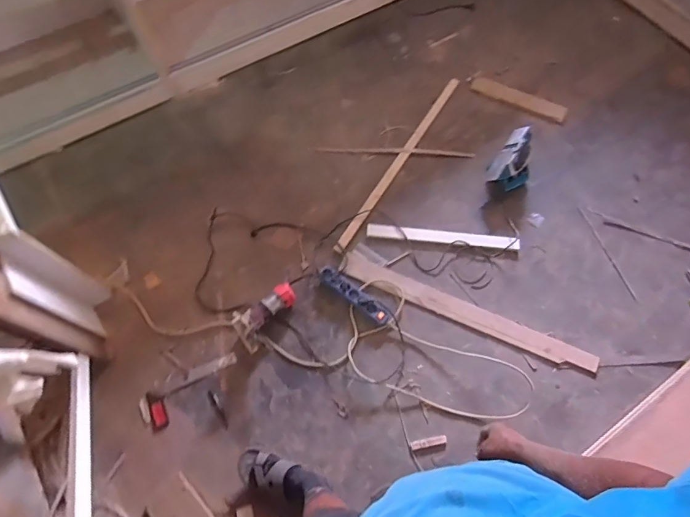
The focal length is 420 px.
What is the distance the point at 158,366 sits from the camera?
1503 mm

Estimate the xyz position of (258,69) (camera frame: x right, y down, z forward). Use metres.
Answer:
(-0.439, -0.977, 2.245)

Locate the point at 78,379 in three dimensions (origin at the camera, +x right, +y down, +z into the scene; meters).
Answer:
(-0.781, 0.359, 1.273)

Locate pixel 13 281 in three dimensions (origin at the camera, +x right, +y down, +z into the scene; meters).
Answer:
(-0.891, 0.064, 1.184)

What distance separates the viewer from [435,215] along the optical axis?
5.853 feet

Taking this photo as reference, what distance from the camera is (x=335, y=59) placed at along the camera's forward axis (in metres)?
2.25

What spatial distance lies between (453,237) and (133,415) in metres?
1.32

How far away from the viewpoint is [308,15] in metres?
2.27

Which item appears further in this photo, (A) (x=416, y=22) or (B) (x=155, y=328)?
(A) (x=416, y=22)

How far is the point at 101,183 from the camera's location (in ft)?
6.23

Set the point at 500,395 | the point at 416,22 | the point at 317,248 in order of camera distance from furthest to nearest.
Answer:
the point at 416,22, the point at 317,248, the point at 500,395

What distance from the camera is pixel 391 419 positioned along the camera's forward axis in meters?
1.41

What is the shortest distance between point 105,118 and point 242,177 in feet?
2.72

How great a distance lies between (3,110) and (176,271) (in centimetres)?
118.6

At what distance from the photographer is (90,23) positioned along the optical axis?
2044 millimetres

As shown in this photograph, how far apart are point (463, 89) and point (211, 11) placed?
124.8 centimetres

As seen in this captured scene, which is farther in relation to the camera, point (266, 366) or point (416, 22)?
point (416, 22)

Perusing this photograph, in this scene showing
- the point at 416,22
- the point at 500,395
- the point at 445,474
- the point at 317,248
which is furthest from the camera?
the point at 416,22

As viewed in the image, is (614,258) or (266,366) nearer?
(266,366)

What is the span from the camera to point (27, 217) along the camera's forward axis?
1.75 metres

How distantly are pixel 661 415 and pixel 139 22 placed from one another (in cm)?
251.5

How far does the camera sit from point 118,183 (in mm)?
1898

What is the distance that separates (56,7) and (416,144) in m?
1.67
